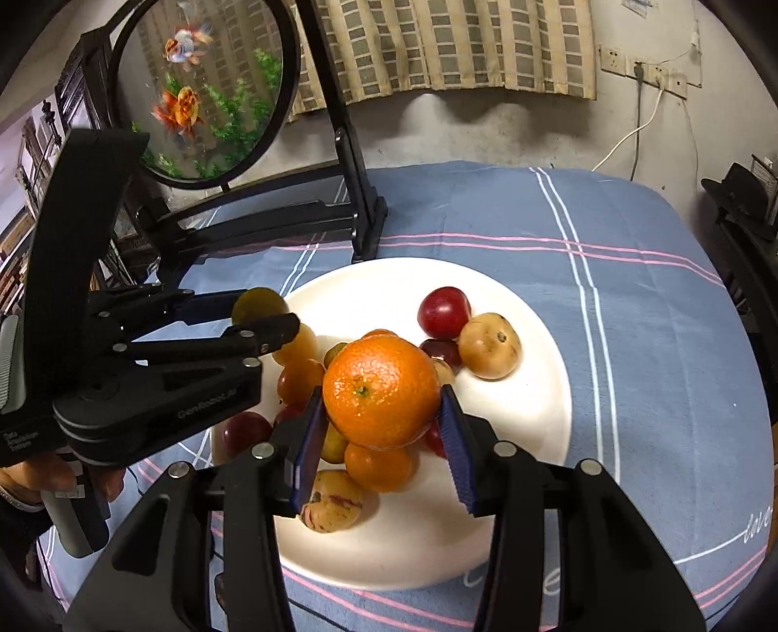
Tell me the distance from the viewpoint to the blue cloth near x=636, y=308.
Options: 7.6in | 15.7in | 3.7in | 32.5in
7.6in
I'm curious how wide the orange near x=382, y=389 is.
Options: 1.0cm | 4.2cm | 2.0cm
4.2cm
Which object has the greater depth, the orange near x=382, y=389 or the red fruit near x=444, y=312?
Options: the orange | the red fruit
the red fruit
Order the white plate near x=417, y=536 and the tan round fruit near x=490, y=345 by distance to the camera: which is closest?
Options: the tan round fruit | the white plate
the white plate
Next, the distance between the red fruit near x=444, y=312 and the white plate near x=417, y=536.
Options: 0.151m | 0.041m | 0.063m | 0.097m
0.151m
